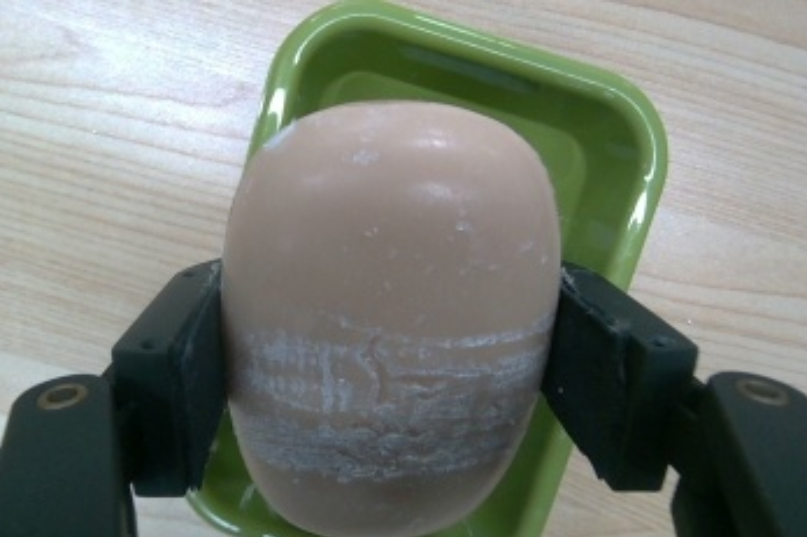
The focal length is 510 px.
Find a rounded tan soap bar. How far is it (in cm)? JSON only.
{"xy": [391, 247], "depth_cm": 7.0}
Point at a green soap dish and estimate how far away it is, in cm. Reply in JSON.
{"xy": [368, 52], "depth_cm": 11.5}
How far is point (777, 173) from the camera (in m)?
0.150
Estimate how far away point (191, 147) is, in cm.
14.3
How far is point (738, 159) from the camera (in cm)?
14.9
